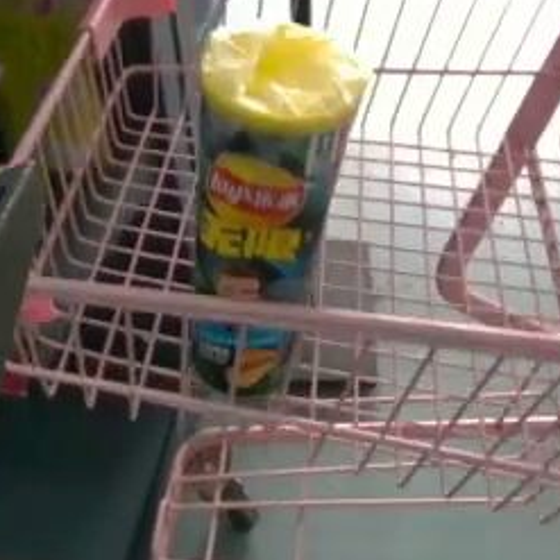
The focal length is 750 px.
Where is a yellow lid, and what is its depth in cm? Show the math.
Location: (284, 80)
Edges: (202, 78), (368, 78)
Apparent size = 368 − 202 = 166 px
Physical size ≈ 6.3 cm
Depth = focal length × physical size ÷ apparent size = 750 × 6.3 ÷ 166 = 28.5 cm
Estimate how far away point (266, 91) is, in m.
0.278
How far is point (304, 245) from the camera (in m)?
0.331
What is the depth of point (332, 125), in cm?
28.2
